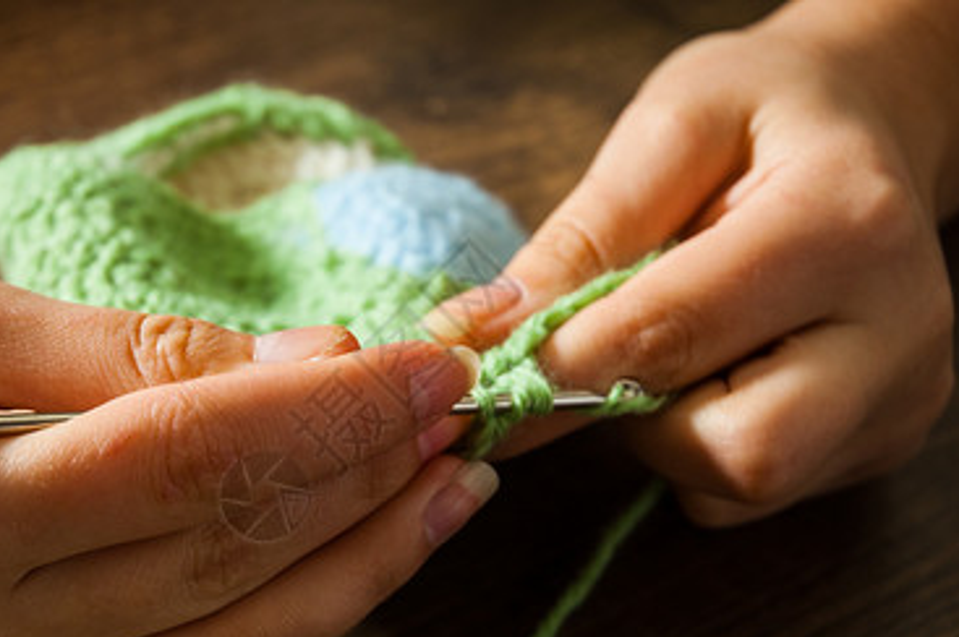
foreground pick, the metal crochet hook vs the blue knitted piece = The metal crochet hook
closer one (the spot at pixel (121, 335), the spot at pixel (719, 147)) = The spot at pixel (121, 335)
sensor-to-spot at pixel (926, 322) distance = 0.358 m
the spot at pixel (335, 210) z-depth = 0.391 m
